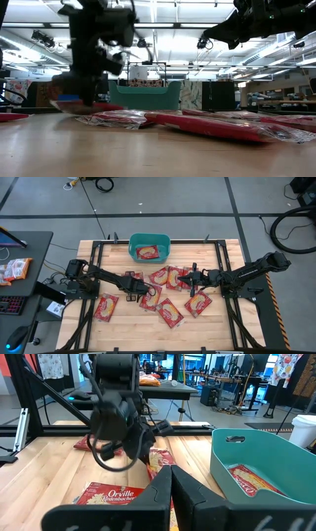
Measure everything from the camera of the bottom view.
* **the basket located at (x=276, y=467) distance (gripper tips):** 43.3 cm.
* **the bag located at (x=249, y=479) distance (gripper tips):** 39.9 cm.
